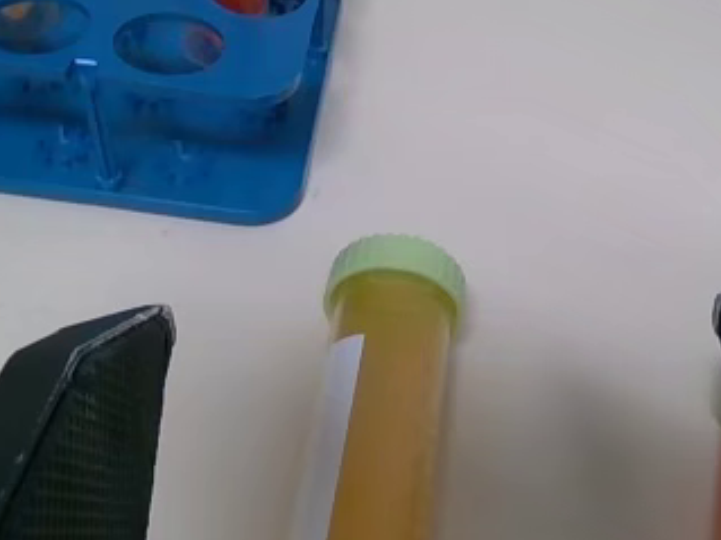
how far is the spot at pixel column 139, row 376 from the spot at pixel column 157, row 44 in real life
17.4 cm
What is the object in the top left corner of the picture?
A blue rack with round holes
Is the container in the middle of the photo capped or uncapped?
Capped
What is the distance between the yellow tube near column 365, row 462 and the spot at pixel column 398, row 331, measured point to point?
3.4 cm
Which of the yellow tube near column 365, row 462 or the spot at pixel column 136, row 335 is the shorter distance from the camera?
the spot at pixel column 136, row 335
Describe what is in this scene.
A tube with a pale green ridged lid and a white label lies on a pale, smooth surface. Part of a blue rack with round holes is visible behind it. Dark gripper parts show at the left and right edges.
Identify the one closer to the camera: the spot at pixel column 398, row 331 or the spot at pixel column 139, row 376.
the spot at pixel column 139, row 376
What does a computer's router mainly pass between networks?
Data packets
